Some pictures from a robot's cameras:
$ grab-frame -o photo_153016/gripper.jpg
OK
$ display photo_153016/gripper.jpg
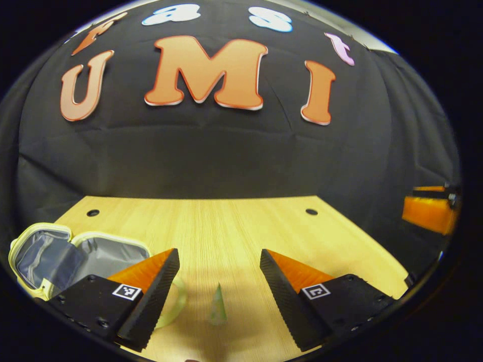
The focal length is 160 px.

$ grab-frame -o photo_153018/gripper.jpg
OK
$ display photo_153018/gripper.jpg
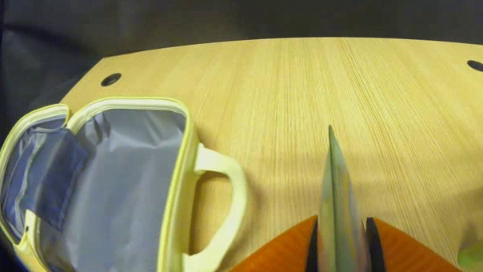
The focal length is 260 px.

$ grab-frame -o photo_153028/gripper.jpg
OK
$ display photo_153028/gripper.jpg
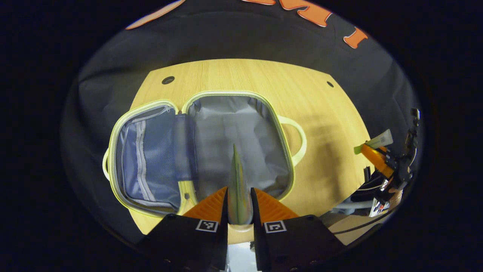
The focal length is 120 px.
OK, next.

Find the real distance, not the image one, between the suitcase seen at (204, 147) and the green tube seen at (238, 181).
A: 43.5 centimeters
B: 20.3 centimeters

B

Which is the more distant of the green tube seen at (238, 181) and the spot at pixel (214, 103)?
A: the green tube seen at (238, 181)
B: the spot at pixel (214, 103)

B

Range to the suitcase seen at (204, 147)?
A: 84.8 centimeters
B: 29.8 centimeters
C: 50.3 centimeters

B

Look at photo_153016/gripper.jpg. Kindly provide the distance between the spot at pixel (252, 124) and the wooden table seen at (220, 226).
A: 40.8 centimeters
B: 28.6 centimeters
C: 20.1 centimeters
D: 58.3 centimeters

A

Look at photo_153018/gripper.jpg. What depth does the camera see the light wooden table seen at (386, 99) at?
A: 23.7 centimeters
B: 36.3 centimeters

B

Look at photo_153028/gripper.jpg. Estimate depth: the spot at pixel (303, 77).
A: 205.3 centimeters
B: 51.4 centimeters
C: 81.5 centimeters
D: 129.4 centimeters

B

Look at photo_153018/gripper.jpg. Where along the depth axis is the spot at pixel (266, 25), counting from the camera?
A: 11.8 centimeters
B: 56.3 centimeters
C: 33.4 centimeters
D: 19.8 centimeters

B

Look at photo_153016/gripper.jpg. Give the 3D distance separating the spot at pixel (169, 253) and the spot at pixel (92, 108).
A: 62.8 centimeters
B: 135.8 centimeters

A

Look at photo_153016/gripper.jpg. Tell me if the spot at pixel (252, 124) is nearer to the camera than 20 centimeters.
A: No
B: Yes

A

